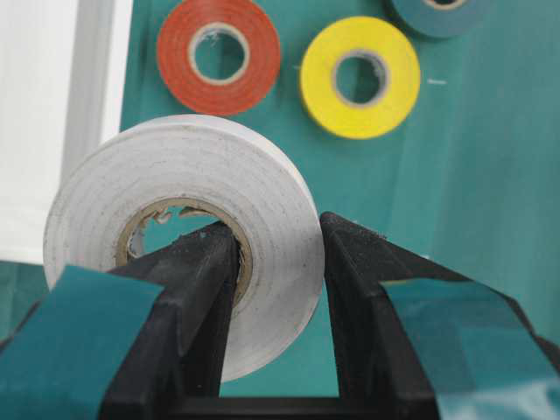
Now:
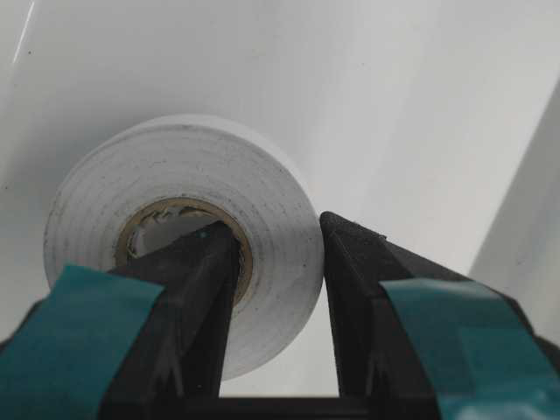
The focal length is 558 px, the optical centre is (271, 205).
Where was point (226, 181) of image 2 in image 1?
moved
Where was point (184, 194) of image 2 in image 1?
moved
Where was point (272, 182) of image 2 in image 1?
moved
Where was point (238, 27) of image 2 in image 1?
out of view
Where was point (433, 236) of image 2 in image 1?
[48, 16]
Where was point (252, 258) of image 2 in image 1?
moved
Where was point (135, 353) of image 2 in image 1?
on the gripper
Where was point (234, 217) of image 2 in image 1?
moved
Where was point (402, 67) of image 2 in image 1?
out of view
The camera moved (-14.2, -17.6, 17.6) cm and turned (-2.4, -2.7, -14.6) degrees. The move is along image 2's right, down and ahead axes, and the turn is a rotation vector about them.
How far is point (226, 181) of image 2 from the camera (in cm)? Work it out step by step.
Match in image 1: it moved, so can't triangulate
Depth ≈ 13.7 cm
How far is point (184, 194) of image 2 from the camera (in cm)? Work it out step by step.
Match in image 1: it moved, so can't triangulate
Depth ≈ 13.8 cm
